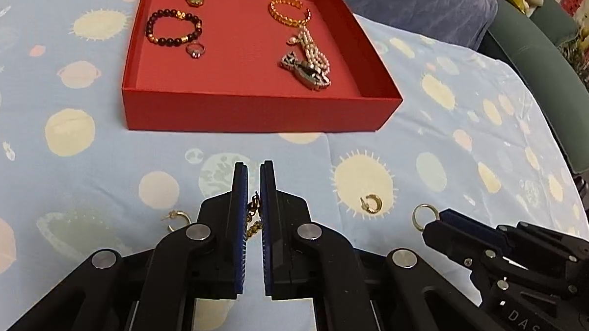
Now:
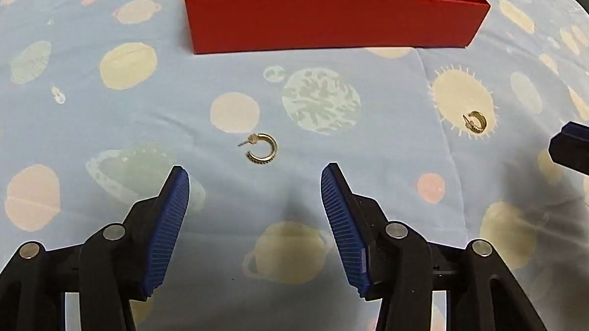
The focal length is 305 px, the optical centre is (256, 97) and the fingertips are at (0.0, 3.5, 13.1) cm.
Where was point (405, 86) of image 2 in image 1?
[309, 171]
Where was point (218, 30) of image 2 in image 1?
[148, 115]
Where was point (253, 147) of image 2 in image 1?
[172, 222]
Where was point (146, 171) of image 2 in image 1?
[86, 234]
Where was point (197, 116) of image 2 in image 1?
[127, 190]
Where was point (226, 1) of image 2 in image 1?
[156, 94]
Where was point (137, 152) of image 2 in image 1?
[78, 217]
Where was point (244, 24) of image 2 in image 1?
[171, 114]
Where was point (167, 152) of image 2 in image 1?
[103, 220]
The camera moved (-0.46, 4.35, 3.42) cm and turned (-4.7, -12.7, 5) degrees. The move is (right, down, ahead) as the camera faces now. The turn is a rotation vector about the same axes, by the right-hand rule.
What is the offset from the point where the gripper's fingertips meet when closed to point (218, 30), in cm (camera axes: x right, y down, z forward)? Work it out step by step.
Match in image 1: (148, 115)
Lens distortion: small
Without the rotation = (148, 115) rotated by (4.7, 12.7, -5) degrees = (221, 96)
Shift in y = 96 − 30 = 66 px
Pixels from centre = 96 − 97 = -1 px
Depth = (focal length × move down − pixels from centre × move ahead) ÷ shift = (305 × 4.35 − (-1) × 3.42) ÷ 66 = (1326.75 − (-3.42)) ÷ 66 = 1330.17 ÷ 66 = 20.2 cm
Right of the camera ≈ -2.6 cm
Down from the camera ≈ -4.6 cm
Offset = (right, down, depth) − fingertips = (-2.6, -4.6, 20.2) − (0.0, 3.5, 13.1) = (-2.6, -8.1, 7.1) cm
Would the fingertips close on that exact spot? no
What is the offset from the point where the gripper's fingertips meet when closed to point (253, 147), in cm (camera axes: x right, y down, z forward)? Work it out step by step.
Match in image 1: (172, 222)
Lens distortion: too large to triangulate
Estimated depth ≈ 17.0 cm
Right of the camera = (x − centre x) × depth ÷ focal length = (253 − 256) × 17.0 ÷ 305 = -0.2 cm
Down from the camera = (y − centre y) × depth ÷ focal length = (147 − 97) × 17.0 ÷ 305 = 2.8 cm
Offset = (right, down, depth) − fingertips = (-0.2, 2.8, 17.0) − (0.0, 3.5, 13.1) = (-0.2, -0.7, 3.9) cm
Would the fingertips close on that exact spot? no
